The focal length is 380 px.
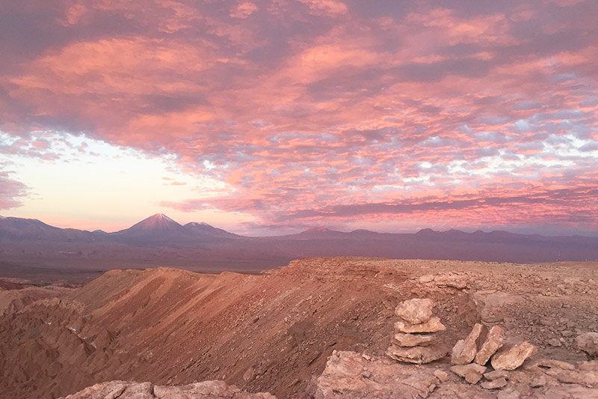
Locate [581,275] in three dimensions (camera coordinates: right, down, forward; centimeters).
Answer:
(1158, 313, 1555)

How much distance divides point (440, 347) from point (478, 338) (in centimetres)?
116

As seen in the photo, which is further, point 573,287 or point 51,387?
point 51,387

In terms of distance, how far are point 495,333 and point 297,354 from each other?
26.2ft

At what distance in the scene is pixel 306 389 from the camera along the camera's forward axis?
10055 millimetres

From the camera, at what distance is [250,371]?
14.4 metres

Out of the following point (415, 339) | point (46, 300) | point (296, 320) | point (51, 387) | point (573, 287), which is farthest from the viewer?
point (46, 300)

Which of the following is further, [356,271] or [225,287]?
[225,287]

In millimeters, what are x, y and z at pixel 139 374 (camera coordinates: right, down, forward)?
(-8470, 9283, 20125)

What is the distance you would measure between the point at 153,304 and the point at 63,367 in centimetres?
868

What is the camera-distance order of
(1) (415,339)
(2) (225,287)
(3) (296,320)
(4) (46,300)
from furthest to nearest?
1. (4) (46,300)
2. (2) (225,287)
3. (3) (296,320)
4. (1) (415,339)

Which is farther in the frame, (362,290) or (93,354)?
(93,354)

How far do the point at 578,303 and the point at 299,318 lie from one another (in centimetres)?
1048

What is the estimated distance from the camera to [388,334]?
496 inches

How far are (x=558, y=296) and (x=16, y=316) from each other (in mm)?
43677

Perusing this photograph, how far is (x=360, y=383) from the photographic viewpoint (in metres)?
8.21

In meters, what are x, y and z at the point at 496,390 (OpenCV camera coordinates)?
(3.84, 3.70, 7.36)

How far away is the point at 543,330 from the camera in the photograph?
10.2m

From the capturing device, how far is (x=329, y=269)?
2102 centimetres

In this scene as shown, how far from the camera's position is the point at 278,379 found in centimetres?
1292

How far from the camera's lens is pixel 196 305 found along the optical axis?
27.1 m

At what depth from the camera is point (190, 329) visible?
22922 mm

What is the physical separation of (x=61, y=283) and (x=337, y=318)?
7561 cm
